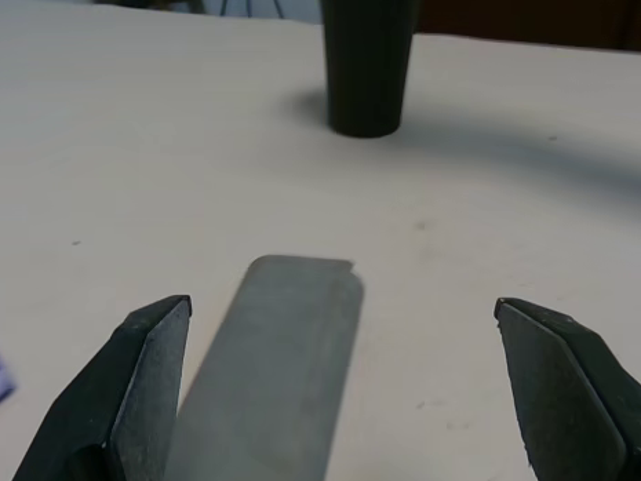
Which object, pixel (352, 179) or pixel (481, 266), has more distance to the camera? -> pixel (352, 179)
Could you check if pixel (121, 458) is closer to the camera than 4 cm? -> no
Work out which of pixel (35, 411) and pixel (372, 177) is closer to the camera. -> pixel (35, 411)
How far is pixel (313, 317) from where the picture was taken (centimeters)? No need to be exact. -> 23 cm
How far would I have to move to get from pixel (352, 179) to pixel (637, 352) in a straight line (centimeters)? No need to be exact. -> 20 cm
